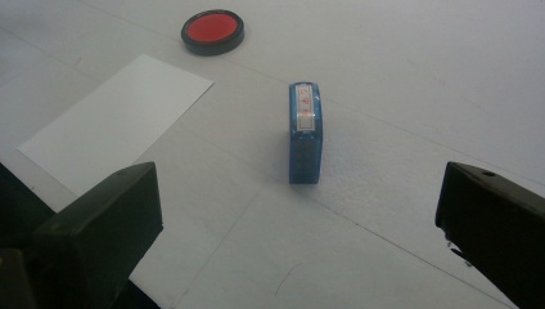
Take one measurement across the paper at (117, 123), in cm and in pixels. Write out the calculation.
True size ≈ 14.6 cm
Opposite edges: (51, 174), (185, 72)
Size in pixels = √((185 - 51)² + (174 - 72)²) = 168 px
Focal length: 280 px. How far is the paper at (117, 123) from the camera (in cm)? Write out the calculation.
Distance from the camera = focal length · true size / size in pixels = 280 · 14.6 / 168 = 24.3 cm
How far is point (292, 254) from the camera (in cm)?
17.5
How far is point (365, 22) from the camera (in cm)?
30.9
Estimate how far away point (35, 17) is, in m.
0.36
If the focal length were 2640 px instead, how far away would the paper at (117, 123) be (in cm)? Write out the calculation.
Distance from the camera = focal length · true size / size in pixels = 2640 · 14.6 / 168 = 229.4 cm
